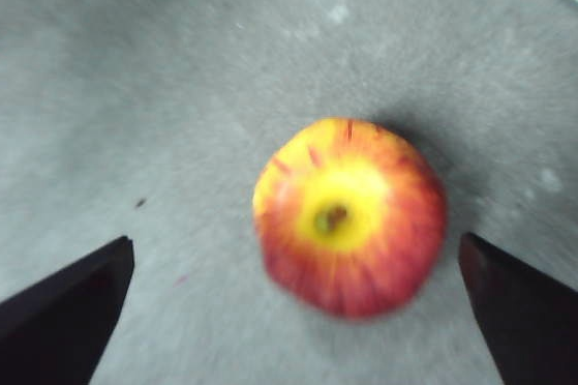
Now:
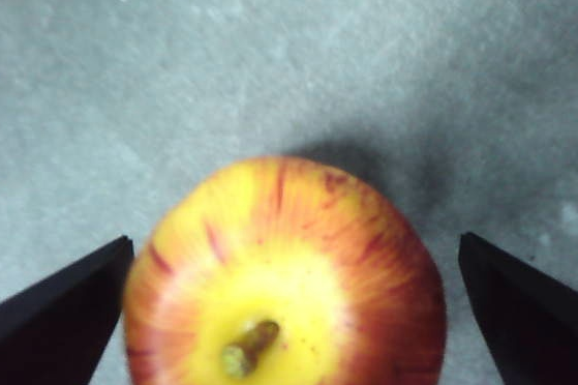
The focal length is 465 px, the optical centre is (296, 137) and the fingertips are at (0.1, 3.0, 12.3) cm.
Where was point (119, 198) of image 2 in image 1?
[232, 158]
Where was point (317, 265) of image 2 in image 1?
[370, 169]
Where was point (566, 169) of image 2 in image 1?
[546, 145]
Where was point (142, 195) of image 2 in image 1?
[247, 156]
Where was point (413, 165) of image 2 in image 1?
[436, 140]
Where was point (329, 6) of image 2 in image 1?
[379, 31]
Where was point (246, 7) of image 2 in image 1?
[322, 31]
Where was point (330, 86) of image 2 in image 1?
[378, 85]
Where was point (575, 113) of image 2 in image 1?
[554, 107]
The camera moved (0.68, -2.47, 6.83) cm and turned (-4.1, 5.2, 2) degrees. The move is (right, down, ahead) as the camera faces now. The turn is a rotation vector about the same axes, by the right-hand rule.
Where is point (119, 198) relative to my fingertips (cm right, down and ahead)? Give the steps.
In image 1: (232, 158)
Lens distortion: small
With the camera's turn undone = (232, 158) rotated by (4.1, -5.2, -2) degrees = (189, 128)
Disparity in x = 189 - 119 = 70 px
Pixels from centre = 189 - 296 = -107 px
Depth = (focal length * move right - pixels from centre * move ahead) / disparity = (465 * 0.68 - (-107) * 6.83) / 70 = (316.2 - (-730.81)) / 70 = 1047.01 / 70 = 15.0 cm
Right of the camera = (x - centre x) * depth / focal length = (119 - 296) * 15.0 / 465 = -5.7 cm
Down from the camera = (y - centre y) * depth / focal length = (198 - 137) * 15.0 / 465 = 2.0 cm
Offset = (right, down, depth) - fingertips = (-5.7, 2.0, 15.0) - (0.1, 3.0, 12.3) = (-5.8, -1.0, 2.7) cm
Between the fingers? no
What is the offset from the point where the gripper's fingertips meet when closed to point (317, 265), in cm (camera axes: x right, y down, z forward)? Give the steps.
In image 1: (370, 169)
Lens distortion: small
With the camera's turn undone = (370, 169) rotated by (4.1, -5.2, -2) degrees = (328, 134)
Disparity in y = 134 - 265 = -131 px
Pixels from centre = 134 - 137 = -3 px
Depth = (focal length * move down - pixels from centre * move ahead) / disparity = (465 * (-2.47) - (-3) * 6.83) / (-131) = (-1148.55 - (-20.49)) / (-131) = -1128.06 / (-131) = 8.6 cm
Right of the camera = (x - centre x) * depth / focal length = (317 - 296) * 8.6 / 465 = 0.4 cm
Down from the camera = (y - centre y) * depth / focal length = (265 - 137) * 8.6 / 465 = 2.4 cm
Offset = (right, down, depth) - fingertips = (0.4, 2.4, 8.6) - (0.1, 3.0, 12.3) = (0.3, -0.6, -3.7) cm
Between the fingers? no
